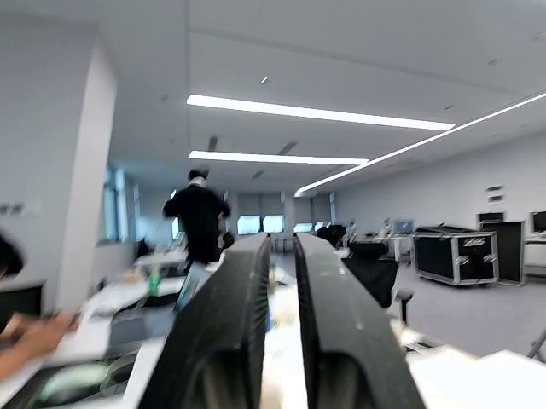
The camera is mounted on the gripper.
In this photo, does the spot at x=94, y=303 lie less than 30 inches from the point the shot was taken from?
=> No
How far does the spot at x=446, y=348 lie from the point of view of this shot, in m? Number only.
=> 0.695
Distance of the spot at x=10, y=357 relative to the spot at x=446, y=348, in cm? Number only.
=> 110.1
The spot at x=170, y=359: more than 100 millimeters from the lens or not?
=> No
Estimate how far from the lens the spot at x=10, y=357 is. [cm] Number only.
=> 60.5
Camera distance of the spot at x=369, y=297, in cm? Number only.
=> 6.6
